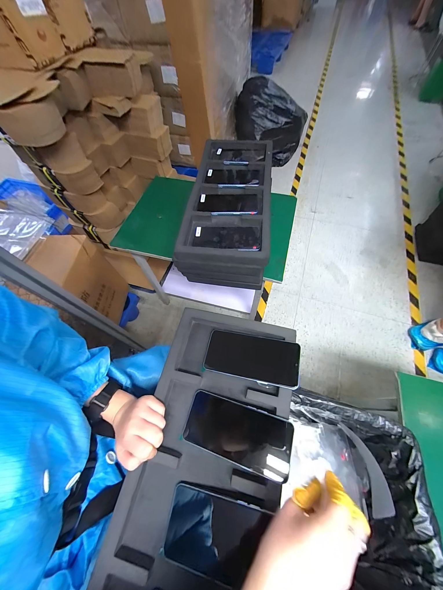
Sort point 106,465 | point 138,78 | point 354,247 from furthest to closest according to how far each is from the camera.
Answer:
point 354,247, point 138,78, point 106,465

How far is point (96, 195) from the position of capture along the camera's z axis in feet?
2.966

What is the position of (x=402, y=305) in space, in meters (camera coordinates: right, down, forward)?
(0.939, 0.056, 1.081)

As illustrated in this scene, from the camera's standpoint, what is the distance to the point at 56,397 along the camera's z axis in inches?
10.02

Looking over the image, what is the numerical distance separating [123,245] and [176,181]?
1.193ft

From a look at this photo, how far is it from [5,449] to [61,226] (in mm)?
1409

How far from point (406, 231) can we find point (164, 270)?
1503mm

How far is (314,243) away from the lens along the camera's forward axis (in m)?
1.305

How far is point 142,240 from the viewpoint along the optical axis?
72.2 centimetres

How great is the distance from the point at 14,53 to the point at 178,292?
931 mm

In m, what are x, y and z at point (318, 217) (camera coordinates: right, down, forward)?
(0.653, -0.521, 1.398)

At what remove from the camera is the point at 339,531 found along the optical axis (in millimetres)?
201

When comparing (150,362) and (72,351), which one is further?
(150,362)

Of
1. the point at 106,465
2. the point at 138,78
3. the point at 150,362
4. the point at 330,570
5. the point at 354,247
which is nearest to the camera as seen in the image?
the point at 330,570

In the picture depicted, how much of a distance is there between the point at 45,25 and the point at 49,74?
11.1 centimetres

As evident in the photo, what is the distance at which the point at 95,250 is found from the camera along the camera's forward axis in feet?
2.612

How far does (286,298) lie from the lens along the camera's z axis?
115.1cm

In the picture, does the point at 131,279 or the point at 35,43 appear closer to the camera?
the point at 35,43

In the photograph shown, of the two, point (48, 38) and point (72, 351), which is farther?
point (48, 38)

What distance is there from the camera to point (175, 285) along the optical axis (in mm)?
1096

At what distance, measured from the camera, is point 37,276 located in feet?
1.465

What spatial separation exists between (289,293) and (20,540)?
44.81 inches

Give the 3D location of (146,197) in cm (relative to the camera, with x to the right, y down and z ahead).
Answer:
(-29.6, -38.6, 82.1)
